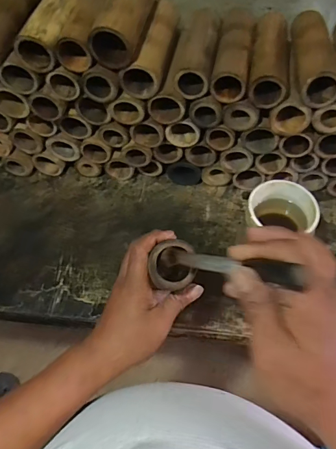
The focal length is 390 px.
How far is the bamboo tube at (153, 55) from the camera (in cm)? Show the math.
Edge pixels: (176, 7), (128, 95)
Physical size ≈ 14.8 cm
Size in the image = √((176 - 128)² + (95 - 7)²) = 100 px
Depth = focal length × physical size / size in the image = 390 × 14.8 / 100 = 57.7 cm
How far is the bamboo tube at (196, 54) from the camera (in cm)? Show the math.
Edge pixels: (206, 9), (188, 99)
Physical size ≈ 13.8 cm
Size in the image = √((206 - 188)² + (99 - 9)²) = 92 px
Depth = focal length × physical size / size in the image = 390 × 13.8 / 92 = 58.5 cm
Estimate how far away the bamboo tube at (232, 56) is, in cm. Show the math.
Edge pixels: (240, 9), (226, 104)
Physical size ≈ 14.3 cm
Size in the image = √((240 - 226)² + (104 - 9)²) = 96 px
Depth = focal length × physical size / size in the image = 390 × 14.3 / 96 = 58.1 cm
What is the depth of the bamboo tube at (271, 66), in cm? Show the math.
Edge pixels: (274, 12), (266, 109)
Physical size ≈ 14.3 cm
Size in the image = √((274 - 266)² + (109 - 12)²) = 97 px
Depth = focal length × physical size / size in the image = 390 × 14.3 / 97 = 57.5 cm
